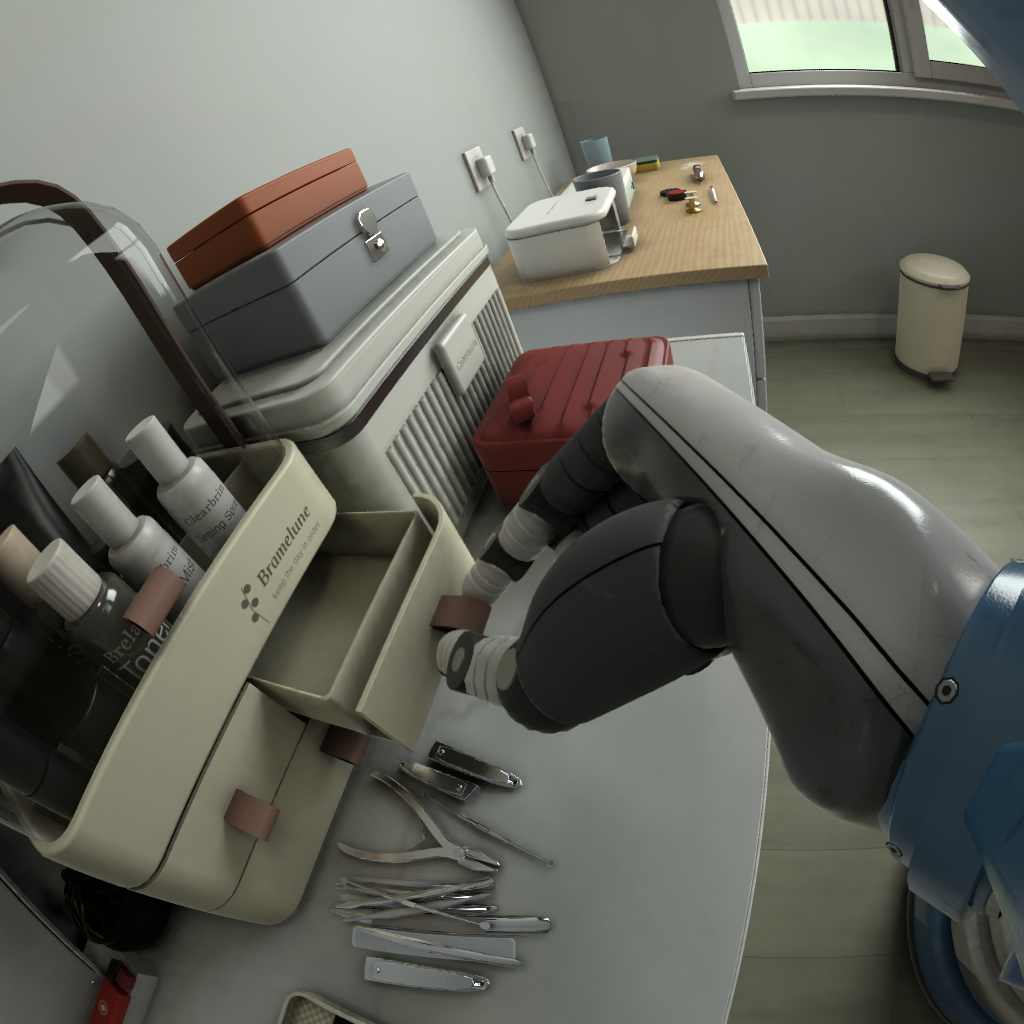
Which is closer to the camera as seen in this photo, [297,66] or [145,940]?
[145,940]

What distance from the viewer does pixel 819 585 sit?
0.074 metres

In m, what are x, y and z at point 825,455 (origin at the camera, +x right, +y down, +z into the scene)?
(0.061, -0.011, 0.089)

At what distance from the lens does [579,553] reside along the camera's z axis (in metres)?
0.117

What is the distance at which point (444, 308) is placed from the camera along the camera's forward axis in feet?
1.222

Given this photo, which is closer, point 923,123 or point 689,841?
point 689,841

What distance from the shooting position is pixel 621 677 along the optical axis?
11.3 centimetres

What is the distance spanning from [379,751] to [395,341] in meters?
0.256

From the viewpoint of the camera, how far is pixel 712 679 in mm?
256

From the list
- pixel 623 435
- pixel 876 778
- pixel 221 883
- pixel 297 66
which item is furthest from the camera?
pixel 297 66

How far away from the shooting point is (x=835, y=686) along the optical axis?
0.214ft

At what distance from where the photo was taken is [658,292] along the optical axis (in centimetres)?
66.4

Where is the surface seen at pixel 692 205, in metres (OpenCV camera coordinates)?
(0.325, -0.551, 0.795)

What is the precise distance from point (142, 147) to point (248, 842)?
514 millimetres

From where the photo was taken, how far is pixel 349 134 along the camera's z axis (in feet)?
1.743

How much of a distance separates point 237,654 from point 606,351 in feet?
1.058

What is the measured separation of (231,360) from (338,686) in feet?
0.810

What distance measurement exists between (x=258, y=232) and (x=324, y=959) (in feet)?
1.374

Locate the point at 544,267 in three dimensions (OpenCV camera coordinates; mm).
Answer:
(48, -364, 723)

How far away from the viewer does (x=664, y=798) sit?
0.220 m

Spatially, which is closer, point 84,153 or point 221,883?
point 221,883

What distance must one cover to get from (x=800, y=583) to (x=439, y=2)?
4.054 ft

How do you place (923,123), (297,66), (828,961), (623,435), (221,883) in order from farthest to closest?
(923,123), (828,961), (297,66), (221,883), (623,435)
